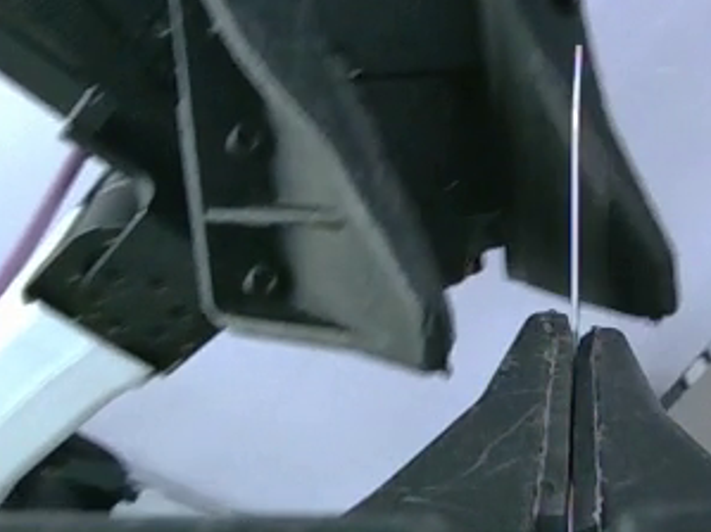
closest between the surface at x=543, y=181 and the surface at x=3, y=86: the surface at x=543, y=181
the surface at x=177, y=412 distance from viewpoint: 87.8 centimetres
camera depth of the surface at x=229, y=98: 22.2 centimetres
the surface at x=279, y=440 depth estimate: 89.0 centimetres
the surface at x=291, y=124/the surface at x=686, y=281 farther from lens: the surface at x=686, y=281
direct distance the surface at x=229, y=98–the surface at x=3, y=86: 53.7 centimetres
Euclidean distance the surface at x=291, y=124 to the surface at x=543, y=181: 5.0 centimetres
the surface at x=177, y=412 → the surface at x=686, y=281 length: 42.0 centimetres
